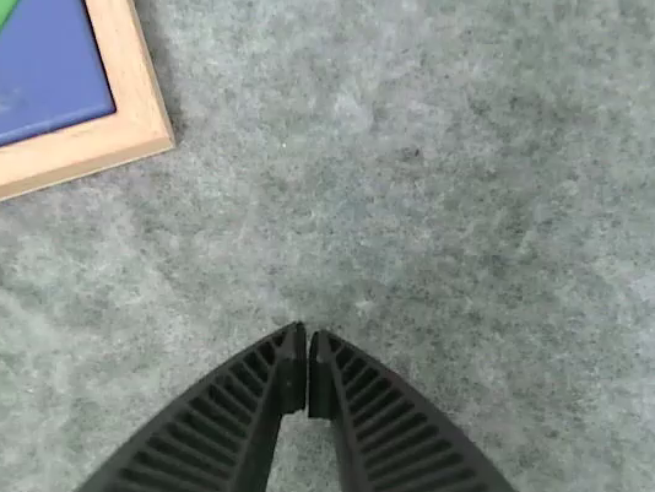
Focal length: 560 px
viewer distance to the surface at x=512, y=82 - 146 millimeters
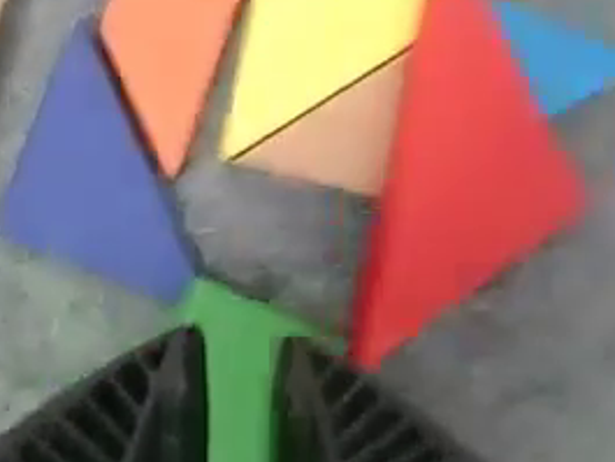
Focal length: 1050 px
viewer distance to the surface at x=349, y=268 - 233 millimeters
